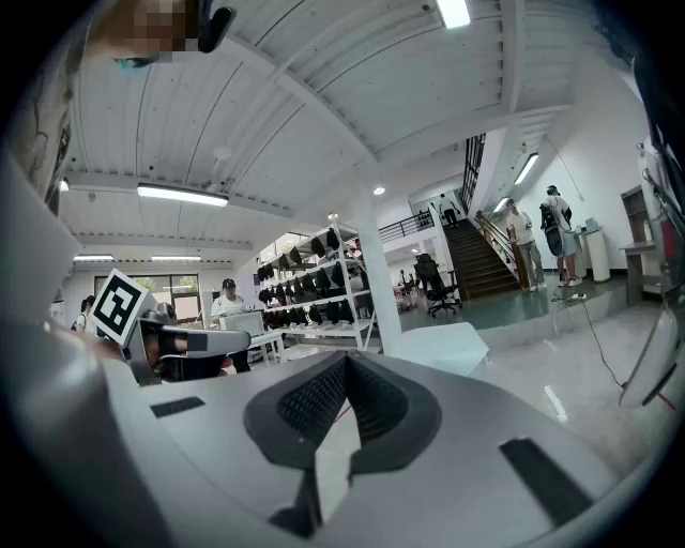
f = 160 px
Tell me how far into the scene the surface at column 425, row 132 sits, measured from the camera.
about 166.4 cm
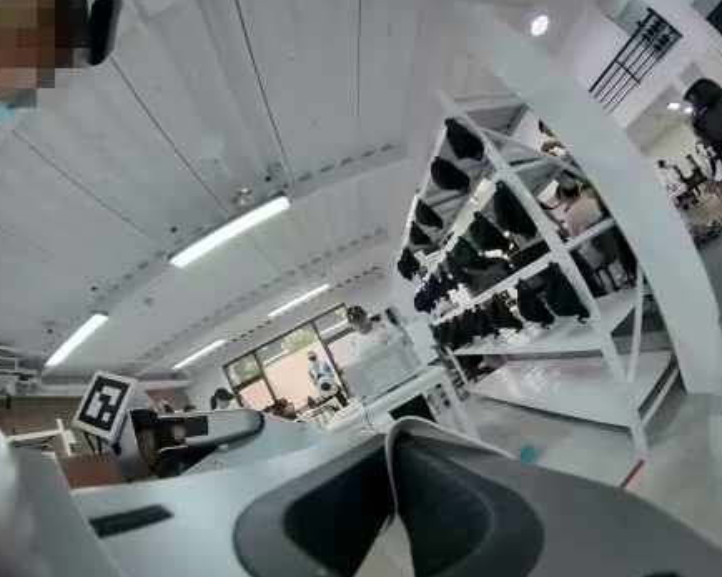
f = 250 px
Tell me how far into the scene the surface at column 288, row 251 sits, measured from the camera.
about 376.1 cm
